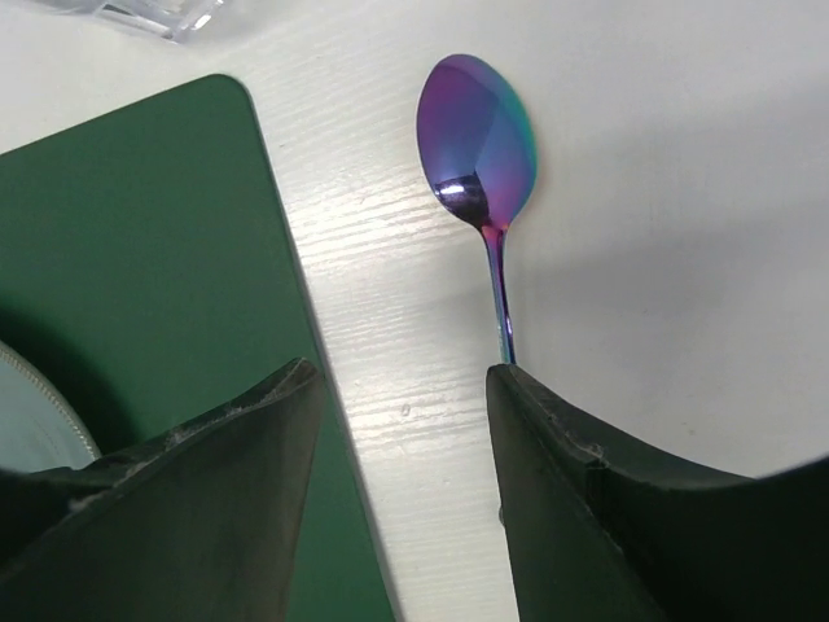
### From the wrist camera view, how far is the iridescent spoon from the fingertips? I need it in m. Roughly is fine.
roughly 0.09 m

### Is the plate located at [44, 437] beyond where the jaws end up after a 0.079 m advance along their pointing direction? True or false?
false

### Determine whether the plate is positioned to the right of the gripper in the frame. True or false?
false

